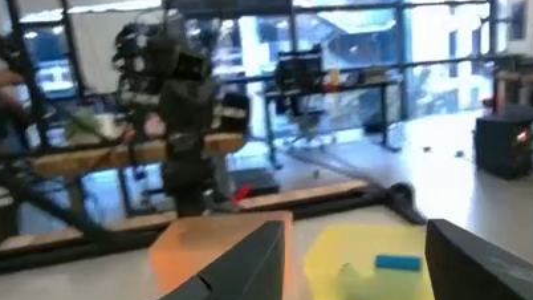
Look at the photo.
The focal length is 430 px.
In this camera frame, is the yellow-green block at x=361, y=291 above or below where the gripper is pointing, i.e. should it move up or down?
Down.
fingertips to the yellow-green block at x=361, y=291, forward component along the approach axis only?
324 mm.
